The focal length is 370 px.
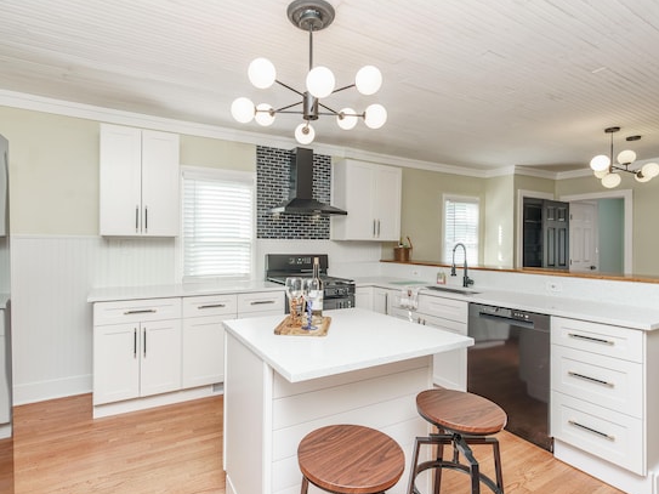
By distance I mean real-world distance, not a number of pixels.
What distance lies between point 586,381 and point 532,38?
82.7 inches

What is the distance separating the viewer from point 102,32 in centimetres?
212

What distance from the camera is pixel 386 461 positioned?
1278 mm

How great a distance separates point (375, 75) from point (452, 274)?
2.80 meters

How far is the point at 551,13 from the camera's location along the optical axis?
1973mm

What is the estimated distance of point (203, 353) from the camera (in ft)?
10.8

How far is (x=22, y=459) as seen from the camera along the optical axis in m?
2.30

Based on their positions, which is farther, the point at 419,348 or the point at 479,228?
the point at 479,228

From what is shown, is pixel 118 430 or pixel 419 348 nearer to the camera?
pixel 419 348

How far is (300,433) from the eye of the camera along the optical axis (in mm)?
1593

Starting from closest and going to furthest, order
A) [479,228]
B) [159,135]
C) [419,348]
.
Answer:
[419,348] < [159,135] < [479,228]

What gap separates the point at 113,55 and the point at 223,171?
1674 mm

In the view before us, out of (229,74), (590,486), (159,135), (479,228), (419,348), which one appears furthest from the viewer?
(479,228)

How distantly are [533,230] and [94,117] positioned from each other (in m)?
5.92

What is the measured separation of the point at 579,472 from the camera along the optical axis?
7.65 ft

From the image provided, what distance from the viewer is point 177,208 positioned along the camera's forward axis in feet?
11.4

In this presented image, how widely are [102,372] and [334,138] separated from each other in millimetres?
3306

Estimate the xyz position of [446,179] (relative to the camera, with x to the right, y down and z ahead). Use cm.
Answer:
(184, -108, 586)

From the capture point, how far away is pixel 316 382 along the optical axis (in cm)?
162

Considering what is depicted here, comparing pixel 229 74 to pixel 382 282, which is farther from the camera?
pixel 382 282

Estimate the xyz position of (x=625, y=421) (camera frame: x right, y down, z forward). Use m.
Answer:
(1.67, 0.99, 2.13)

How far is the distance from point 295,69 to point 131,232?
203 centimetres

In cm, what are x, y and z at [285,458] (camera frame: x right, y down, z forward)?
(-19, 89, 156)
